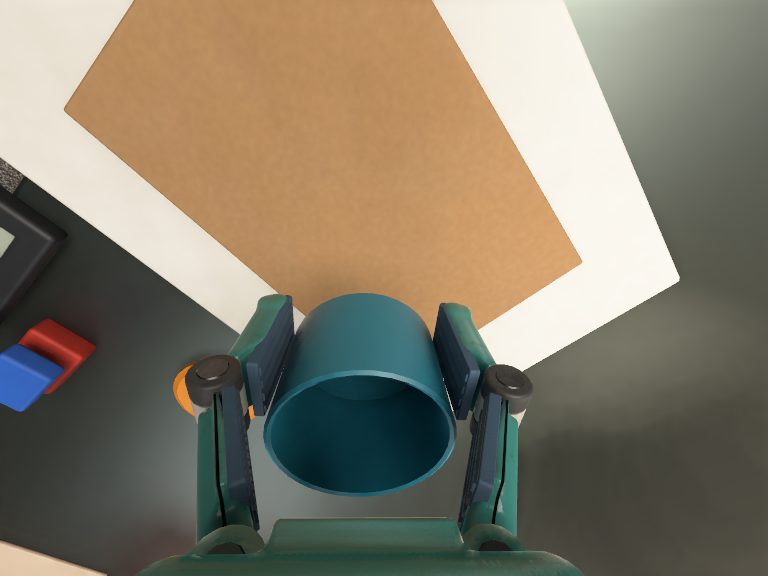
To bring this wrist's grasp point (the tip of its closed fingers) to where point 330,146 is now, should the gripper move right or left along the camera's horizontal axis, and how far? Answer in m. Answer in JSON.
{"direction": "left", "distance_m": 0.025}

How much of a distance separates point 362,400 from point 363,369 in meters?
0.080

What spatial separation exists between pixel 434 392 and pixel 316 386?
0.080 metres

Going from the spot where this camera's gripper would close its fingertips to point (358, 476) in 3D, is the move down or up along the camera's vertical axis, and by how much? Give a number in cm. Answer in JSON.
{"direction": "down", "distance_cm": 5.9}

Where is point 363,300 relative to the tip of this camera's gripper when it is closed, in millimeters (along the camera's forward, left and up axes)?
(-3, 1, 15)

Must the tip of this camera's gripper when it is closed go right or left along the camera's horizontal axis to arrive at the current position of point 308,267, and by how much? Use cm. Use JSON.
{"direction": "left", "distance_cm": 4.7}

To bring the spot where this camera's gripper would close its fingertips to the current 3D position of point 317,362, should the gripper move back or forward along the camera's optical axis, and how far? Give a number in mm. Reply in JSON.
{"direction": "back", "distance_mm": 32}

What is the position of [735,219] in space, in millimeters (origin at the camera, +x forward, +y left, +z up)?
(234, -262, 51)

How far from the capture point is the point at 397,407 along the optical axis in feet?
0.519

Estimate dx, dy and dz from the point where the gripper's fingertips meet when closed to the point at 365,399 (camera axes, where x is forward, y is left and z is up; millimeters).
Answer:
(33, 2, -40)

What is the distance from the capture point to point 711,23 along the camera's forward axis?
0.583 ft

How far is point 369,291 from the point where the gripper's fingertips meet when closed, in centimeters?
10.6

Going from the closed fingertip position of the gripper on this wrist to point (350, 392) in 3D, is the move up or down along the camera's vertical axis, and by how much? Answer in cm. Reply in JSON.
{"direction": "down", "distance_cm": 3.5}

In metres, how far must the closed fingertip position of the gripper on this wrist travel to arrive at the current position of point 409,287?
0.110

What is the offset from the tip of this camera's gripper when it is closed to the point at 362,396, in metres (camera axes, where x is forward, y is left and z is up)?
(0.033, 0.004, -0.038)

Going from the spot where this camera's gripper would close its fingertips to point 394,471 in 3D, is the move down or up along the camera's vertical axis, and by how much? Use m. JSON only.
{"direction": "down", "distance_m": 0.057}

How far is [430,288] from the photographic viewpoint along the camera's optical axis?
0.240 metres

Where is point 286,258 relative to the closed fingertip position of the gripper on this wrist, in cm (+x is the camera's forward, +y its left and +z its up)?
(8.9, 6.2, 4.1)

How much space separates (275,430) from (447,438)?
2.48 inches

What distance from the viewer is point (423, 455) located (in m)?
0.128
